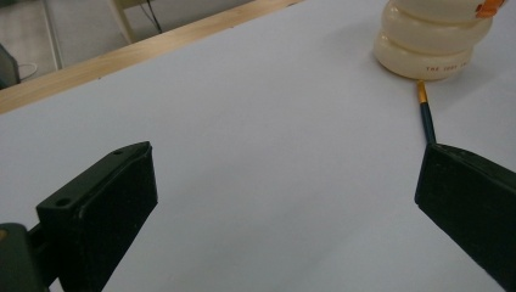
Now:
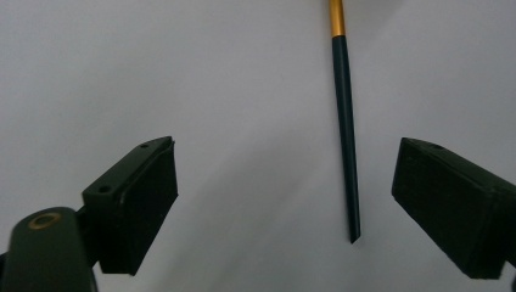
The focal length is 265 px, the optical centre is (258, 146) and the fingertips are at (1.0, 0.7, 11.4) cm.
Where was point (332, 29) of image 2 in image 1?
[419, 98]
